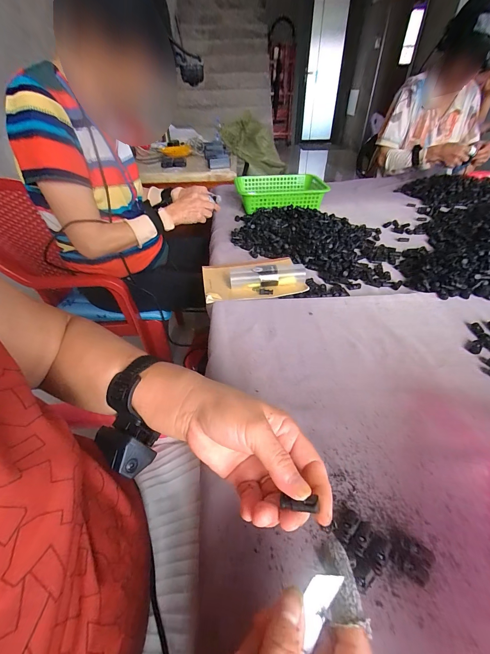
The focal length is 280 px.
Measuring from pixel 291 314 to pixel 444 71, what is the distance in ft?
3.785

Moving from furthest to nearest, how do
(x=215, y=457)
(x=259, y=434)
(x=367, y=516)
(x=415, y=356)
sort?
(x=415, y=356)
(x=367, y=516)
(x=215, y=457)
(x=259, y=434)

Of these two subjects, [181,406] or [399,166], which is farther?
[399,166]

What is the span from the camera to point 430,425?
1.125ft

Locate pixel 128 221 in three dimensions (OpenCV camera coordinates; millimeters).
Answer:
(-279, -252, 676)

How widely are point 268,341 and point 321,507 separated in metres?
0.278

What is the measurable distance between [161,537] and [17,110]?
0.738 metres

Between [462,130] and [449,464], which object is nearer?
[449,464]

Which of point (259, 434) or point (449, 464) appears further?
point (449, 464)

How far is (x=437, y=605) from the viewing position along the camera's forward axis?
0.228 m

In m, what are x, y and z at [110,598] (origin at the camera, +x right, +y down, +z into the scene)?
(-0.099, 0.200, 0.207)

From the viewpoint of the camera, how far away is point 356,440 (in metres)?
0.331

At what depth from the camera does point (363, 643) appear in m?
0.161

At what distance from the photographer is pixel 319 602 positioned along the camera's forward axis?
17.7 cm

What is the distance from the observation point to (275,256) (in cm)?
71.4

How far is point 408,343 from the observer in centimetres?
45.0

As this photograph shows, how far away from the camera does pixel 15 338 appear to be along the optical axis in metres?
0.228

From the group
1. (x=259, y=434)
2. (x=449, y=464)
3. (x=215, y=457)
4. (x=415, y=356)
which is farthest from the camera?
(x=415, y=356)

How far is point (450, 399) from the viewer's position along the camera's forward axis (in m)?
0.372

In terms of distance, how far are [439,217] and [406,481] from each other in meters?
0.893

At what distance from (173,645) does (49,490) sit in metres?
0.219

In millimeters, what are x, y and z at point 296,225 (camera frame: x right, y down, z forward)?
(146, -287, 801)

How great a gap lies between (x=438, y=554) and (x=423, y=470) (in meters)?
0.074
